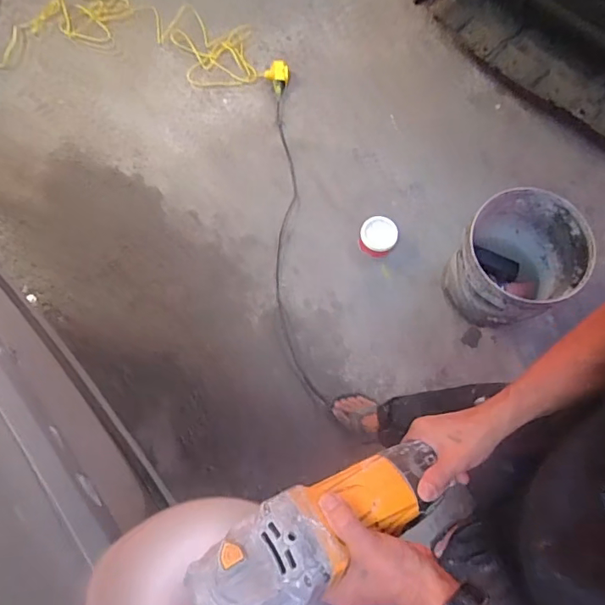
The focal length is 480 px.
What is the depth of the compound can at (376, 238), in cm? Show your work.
Edge pixels: (378, 215), (378, 256)
Real size ≈ 12.3 cm
Size in pixels = 256 - 215 = 41 px
Distance = focal length · real size / size in pixels = 480 · 12.3 / 41 = 144.0 cm
